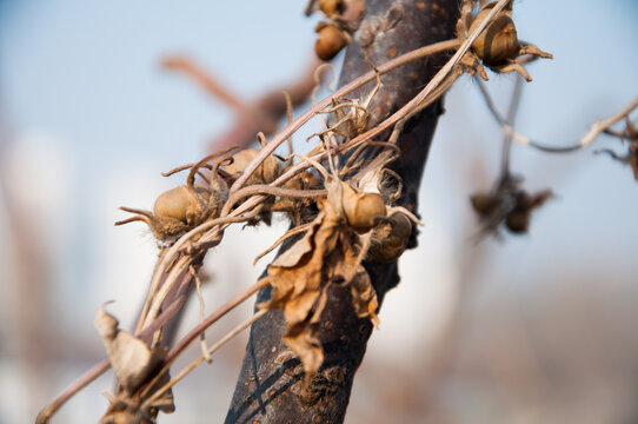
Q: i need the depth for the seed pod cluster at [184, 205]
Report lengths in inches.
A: 8.3 in
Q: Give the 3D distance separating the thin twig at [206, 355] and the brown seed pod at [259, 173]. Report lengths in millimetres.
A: 52 mm
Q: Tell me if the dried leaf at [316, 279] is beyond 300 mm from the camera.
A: no
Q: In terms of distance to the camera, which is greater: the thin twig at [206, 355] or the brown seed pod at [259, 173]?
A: the brown seed pod
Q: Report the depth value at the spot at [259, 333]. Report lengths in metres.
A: 0.239 m
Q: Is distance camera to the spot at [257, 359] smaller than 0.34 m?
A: yes
